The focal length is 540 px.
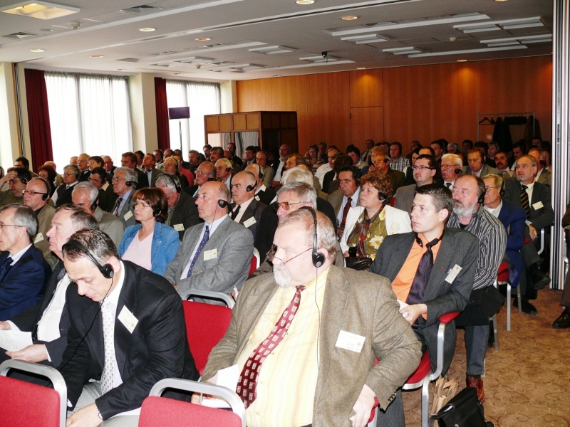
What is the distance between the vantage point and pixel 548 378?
3.63 metres

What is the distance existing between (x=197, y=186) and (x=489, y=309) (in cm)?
459

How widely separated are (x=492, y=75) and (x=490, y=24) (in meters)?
5.78

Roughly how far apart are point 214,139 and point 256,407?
582 inches

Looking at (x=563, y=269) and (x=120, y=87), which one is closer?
(x=563, y=269)

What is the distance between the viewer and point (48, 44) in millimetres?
9234

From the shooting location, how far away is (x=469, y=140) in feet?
43.2

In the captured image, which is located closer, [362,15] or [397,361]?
[397,361]

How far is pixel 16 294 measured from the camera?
10.3ft

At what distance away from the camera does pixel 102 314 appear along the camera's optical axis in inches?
88.7

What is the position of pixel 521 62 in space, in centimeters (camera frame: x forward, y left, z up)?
(1391, -613, 392)

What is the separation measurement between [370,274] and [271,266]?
137 centimetres

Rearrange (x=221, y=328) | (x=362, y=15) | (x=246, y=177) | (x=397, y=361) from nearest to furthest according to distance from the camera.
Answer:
(x=397, y=361) → (x=221, y=328) → (x=246, y=177) → (x=362, y=15)

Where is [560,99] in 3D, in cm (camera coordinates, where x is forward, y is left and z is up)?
(534, -273, 113)

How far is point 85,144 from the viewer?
13.6 m

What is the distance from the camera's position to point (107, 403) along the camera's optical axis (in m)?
2.06

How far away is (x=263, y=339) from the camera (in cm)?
211

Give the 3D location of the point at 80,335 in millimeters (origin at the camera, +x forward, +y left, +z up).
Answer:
(2309, 880, -525)

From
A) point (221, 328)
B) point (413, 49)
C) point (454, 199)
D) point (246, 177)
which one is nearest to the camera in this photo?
point (221, 328)

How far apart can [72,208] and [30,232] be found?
53 cm

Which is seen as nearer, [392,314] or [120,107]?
[392,314]

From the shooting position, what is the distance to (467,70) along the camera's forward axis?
574 inches

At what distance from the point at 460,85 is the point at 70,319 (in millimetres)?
14180
